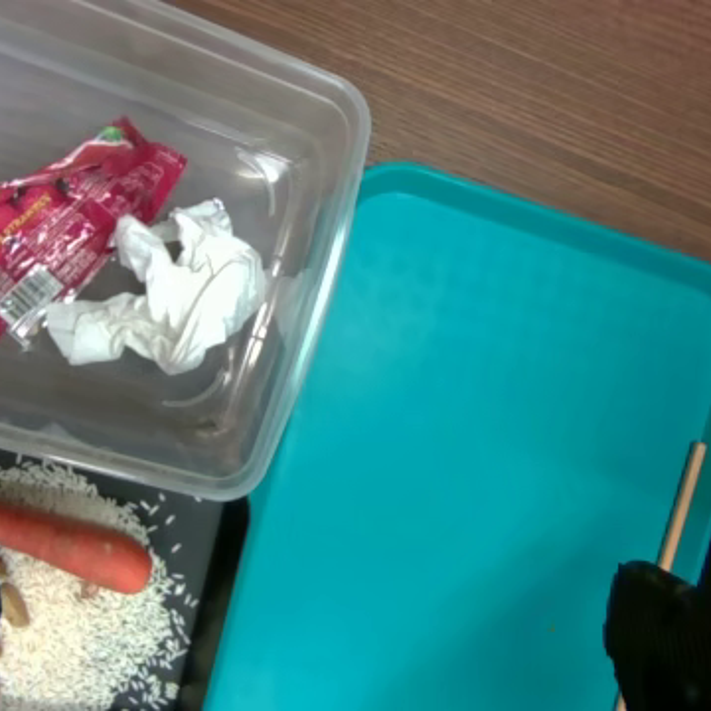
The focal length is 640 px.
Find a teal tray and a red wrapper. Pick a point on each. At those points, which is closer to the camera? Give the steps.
Teal tray: pixel (542, 348), depth ≈ 40.1 cm
Red wrapper: pixel (10, 255), depth ≈ 32.2 cm
Compare the depths: 32.2 < 40.1
Closer to the camera: red wrapper
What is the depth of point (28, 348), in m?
0.340
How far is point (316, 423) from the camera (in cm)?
37.9
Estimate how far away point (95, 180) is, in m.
0.321
